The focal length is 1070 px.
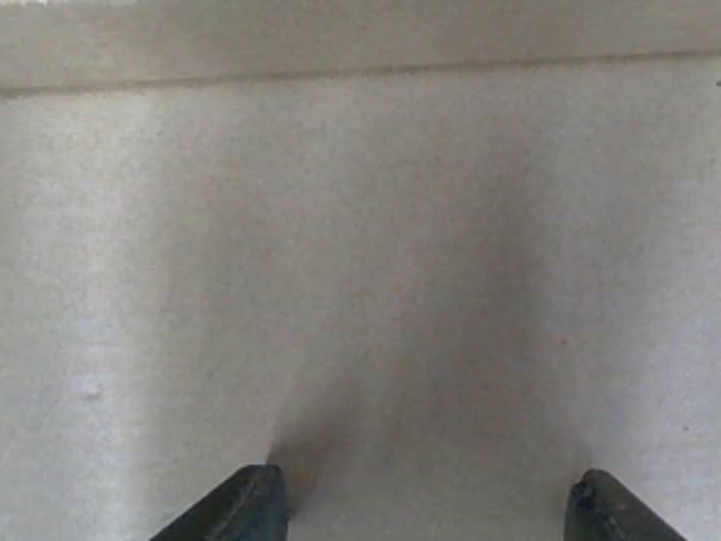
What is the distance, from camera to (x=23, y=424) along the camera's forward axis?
153 millimetres

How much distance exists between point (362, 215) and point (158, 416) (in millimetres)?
41

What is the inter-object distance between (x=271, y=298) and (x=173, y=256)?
1.5 cm

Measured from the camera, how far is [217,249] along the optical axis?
0.149 m

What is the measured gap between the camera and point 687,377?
0.474 ft

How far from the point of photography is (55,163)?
0.149m

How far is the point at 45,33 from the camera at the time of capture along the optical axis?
0.414 ft

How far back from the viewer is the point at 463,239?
0.147m

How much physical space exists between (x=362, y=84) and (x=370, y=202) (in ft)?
0.052

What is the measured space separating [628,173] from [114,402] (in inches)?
3.08

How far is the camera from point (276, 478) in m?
0.144

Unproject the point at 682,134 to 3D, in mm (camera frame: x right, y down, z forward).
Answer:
(44, -18, 143)

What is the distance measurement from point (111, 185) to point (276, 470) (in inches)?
1.78

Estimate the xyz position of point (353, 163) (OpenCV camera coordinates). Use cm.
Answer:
(-0.1, -1.4, 14.7)

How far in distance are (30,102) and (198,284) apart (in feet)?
0.106

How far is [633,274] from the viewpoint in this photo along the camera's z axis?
0.473 feet

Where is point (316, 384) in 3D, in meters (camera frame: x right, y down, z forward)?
(-0.006, 0.016, 0.150)

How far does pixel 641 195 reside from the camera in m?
0.144
